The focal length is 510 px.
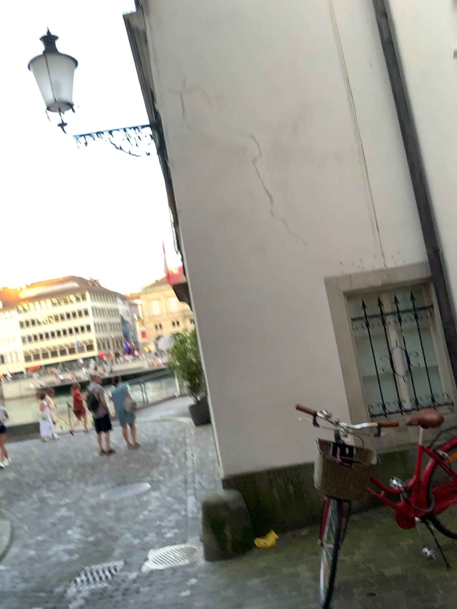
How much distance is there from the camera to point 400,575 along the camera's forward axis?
310 centimetres

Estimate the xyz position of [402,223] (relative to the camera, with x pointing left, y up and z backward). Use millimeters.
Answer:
(-1587, 675, -4617)

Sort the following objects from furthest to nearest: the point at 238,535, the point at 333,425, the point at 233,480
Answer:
the point at 233,480 > the point at 238,535 > the point at 333,425

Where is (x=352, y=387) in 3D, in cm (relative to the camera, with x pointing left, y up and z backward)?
(-112, -81, -458)

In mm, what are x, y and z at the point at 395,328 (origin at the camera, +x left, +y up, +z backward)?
(-1573, -285, -4770)

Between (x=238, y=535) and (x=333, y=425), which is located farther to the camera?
(x=238, y=535)

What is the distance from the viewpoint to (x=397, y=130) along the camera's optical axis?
15.2ft

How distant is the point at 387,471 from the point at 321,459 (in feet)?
5.88

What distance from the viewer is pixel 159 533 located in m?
4.82

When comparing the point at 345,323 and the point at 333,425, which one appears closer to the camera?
the point at 333,425

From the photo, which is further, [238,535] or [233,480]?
[233,480]

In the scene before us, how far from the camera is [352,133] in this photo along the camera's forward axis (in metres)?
4.73

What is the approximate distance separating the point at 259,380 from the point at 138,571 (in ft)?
6.15

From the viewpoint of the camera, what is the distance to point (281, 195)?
4688 mm

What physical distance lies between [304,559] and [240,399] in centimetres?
138

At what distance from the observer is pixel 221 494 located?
4.47m

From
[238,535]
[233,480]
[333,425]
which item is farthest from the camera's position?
[233,480]

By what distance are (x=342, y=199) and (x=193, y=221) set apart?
4.57ft

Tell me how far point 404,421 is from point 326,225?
6.73ft

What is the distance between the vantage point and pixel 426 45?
152 inches

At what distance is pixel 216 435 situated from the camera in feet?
15.0

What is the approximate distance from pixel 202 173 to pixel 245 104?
2.55 ft

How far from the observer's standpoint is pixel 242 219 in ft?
15.4
